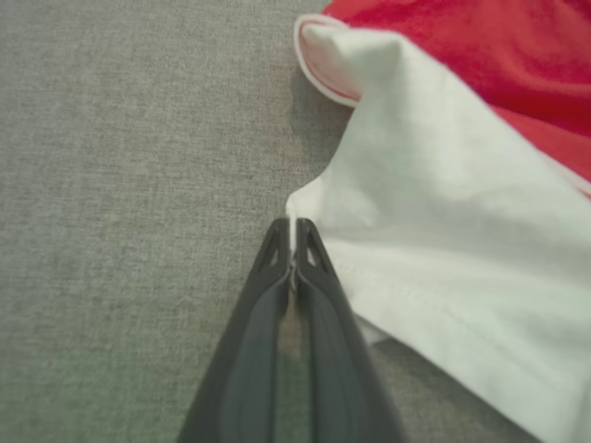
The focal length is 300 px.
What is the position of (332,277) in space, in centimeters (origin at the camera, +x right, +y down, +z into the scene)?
(1.0, 1.5, 7.9)

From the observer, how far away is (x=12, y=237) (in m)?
0.086

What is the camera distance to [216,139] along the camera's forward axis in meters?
0.107

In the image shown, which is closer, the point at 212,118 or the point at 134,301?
the point at 134,301

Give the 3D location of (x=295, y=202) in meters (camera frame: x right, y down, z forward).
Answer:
(0.000, -0.006, 0.102)

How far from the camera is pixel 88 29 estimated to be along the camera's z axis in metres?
0.122

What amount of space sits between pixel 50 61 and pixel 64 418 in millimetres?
129

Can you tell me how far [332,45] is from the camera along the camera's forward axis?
0.095 meters

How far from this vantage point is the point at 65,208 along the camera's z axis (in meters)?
0.091

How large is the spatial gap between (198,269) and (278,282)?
0.029 meters

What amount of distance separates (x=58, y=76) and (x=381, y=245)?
0.452ft

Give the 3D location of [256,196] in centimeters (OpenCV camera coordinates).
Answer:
(-1.3, -0.8, 10.1)

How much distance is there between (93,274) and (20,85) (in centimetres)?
8.6

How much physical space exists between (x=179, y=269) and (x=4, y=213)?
6.0 centimetres

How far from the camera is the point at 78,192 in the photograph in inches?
3.68

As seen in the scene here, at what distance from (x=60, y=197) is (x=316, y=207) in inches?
3.29

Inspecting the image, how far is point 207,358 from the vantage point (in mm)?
83

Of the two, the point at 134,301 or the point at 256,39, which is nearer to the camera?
the point at 134,301

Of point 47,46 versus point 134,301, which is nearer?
point 134,301

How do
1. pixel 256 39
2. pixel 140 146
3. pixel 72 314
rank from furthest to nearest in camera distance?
pixel 256 39 → pixel 140 146 → pixel 72 314

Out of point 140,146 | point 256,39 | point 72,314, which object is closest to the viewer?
point 72,314

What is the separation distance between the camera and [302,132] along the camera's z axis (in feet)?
0.367

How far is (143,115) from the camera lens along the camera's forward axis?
10.7 centimetres
